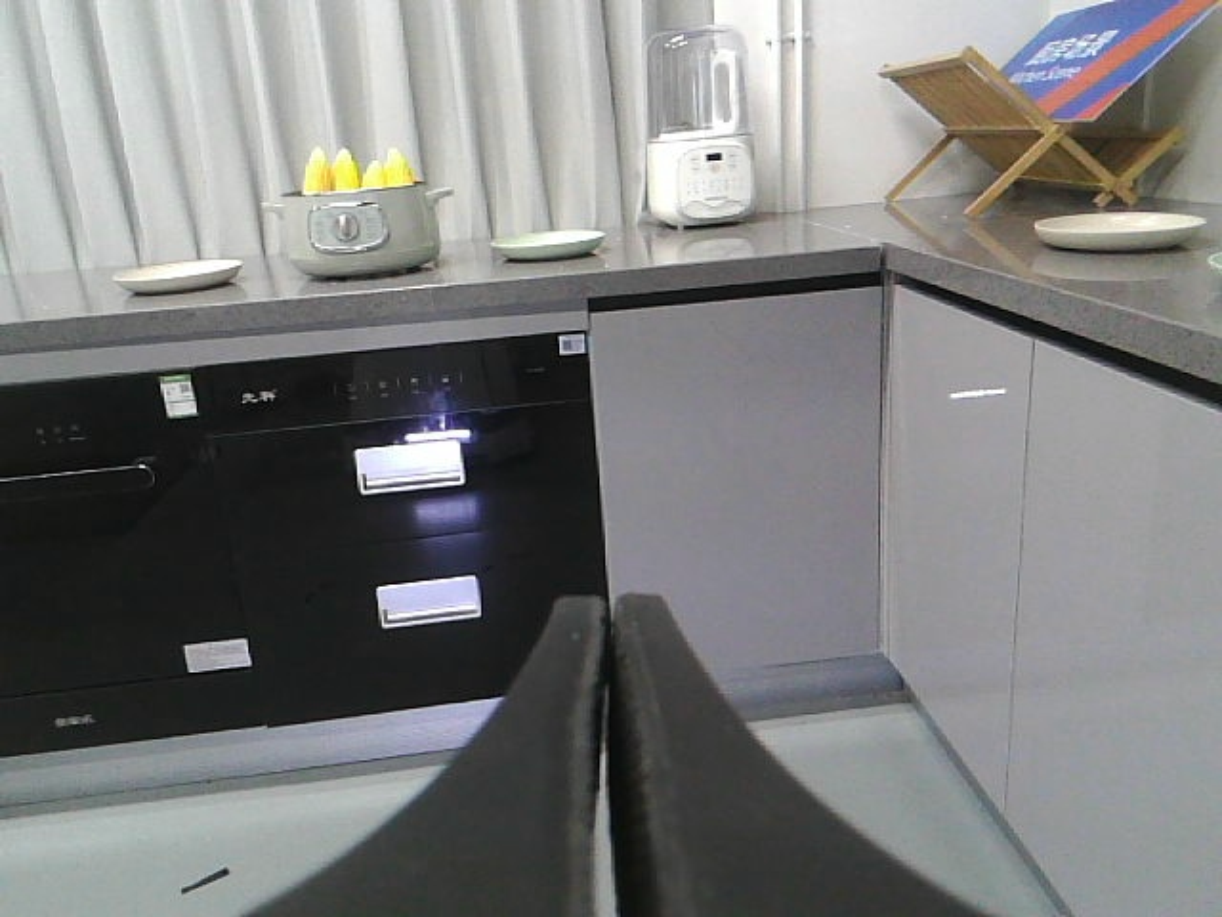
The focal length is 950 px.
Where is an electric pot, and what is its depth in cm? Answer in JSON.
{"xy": [371, 230], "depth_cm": 147.4}
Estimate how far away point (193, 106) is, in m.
1.879
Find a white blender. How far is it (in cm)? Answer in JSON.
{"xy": [697, 161], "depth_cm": 181.1}
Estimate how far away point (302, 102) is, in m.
1.922
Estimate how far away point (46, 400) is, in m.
1.413
